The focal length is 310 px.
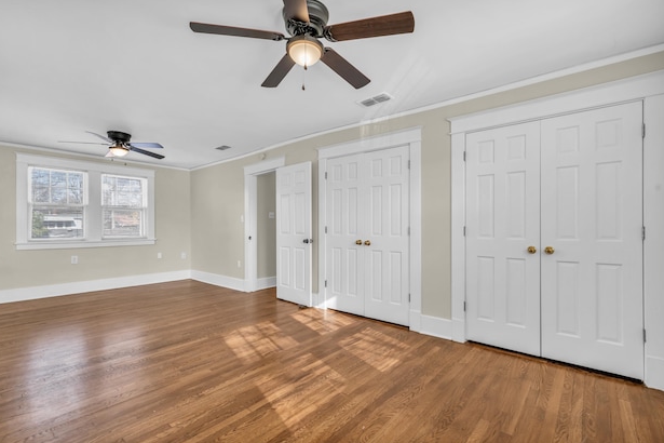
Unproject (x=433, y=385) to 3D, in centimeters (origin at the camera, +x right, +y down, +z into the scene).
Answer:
(76, 123, 238)

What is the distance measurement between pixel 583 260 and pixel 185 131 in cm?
467

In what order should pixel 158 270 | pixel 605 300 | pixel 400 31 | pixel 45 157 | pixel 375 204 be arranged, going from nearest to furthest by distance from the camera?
1. pixel 400 31
2. pixel 605 300
3. pixel 375 204
4. pixel 45 157
5. pixel 158 270

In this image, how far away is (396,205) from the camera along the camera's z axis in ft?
12.1

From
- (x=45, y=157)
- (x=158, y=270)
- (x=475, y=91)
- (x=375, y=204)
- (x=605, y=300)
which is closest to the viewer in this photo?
(x=605, y=300)

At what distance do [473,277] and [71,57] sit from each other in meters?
3.91

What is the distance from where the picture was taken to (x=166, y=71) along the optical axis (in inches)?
103

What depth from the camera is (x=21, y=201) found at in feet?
16.2

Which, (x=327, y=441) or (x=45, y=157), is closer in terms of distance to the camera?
(x=327, y=441)

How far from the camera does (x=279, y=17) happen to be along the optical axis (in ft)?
6.39

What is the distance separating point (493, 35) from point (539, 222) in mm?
1600

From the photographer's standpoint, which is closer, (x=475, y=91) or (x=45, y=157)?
(x=475, y=91)

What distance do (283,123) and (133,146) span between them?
2.18 meters

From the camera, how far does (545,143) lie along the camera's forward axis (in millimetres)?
2738

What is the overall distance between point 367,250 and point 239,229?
9.33 ft

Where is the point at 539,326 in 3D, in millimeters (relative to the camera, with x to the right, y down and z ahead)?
(1829, 928, 2799)

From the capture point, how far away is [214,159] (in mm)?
6056

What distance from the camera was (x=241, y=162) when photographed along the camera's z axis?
5.72 meters

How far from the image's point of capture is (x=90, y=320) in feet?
13.0

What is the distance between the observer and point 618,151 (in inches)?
96.3

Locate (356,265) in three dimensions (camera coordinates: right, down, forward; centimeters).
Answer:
(32, 56, 407)

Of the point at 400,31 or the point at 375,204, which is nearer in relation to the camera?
the point at 400,31

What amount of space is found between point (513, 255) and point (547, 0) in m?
1.98
